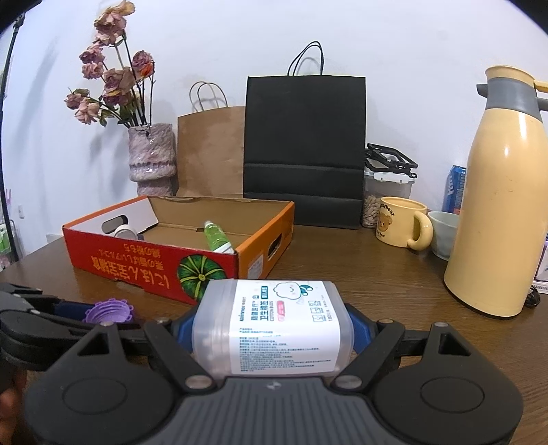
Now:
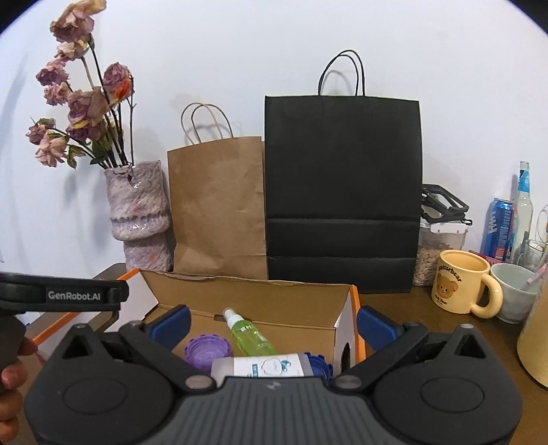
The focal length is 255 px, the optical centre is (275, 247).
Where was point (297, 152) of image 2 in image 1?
[268, 116]
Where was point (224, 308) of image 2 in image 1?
[204, 221]
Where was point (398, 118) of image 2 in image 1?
[347, 91]
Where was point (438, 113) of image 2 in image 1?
[397, 90]
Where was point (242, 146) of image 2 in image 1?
[232, 113]
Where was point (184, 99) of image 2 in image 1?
[192, 78]
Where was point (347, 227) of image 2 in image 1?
[302, 171]
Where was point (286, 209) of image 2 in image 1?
[258, 156]
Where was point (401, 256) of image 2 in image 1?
[347, 197]
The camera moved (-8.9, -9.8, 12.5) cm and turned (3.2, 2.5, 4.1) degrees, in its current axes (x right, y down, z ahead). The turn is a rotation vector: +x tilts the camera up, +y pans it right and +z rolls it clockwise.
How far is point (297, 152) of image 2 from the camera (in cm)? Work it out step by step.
In image 1: (268, 116)
Lens distortion: too large to triangulate
Depth by eye: about 37.0 cm
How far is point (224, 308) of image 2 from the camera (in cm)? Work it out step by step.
In image 1: (204, 221)
Lens distortion: small
With the camera's turn undone = (204, 221) rotated by (-3.2, -2.5, -4.1) degrees = (191, 241)
Parallax in y = 241 - 308 = -67 px
Pixels from centre = 241 - 247 = -6 px
Depth = (focal length * move down - pixels from centre * move ahead) / parallax = (255 * (-9.8) - (-6) * 12.5) / (-67) = (-2499 - (-75)) / (-67) = -2424 / (-67) = 36.2 cm
